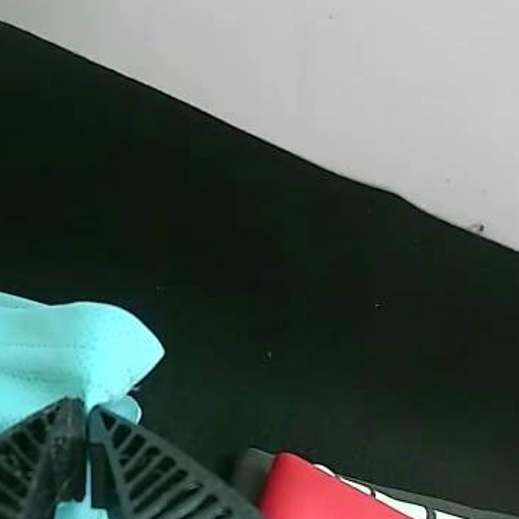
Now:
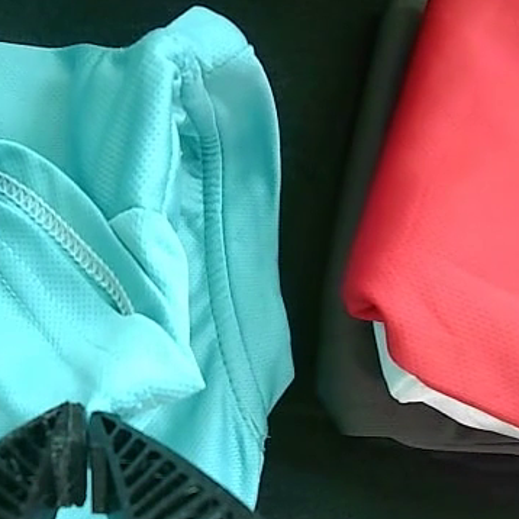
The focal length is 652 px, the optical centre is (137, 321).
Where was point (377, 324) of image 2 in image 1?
out of view
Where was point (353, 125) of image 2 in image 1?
out of view
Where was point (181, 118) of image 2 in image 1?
out of view
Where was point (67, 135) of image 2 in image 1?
out of view
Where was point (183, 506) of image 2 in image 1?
on the gripper
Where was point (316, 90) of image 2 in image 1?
out of view
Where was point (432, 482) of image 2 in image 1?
out of view
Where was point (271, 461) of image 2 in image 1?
out of view
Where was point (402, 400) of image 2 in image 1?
out of view
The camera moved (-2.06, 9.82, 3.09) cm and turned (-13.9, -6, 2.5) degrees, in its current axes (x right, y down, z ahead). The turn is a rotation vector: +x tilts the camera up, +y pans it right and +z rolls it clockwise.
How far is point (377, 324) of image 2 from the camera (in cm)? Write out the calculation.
In image 1: out of view, so can't triangulate
Estimated depth ≈ 17.4 cm
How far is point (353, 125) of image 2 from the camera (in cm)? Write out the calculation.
In image 1: out of view, so can't triangulate
Estimated depth ≈ 23.5 cm
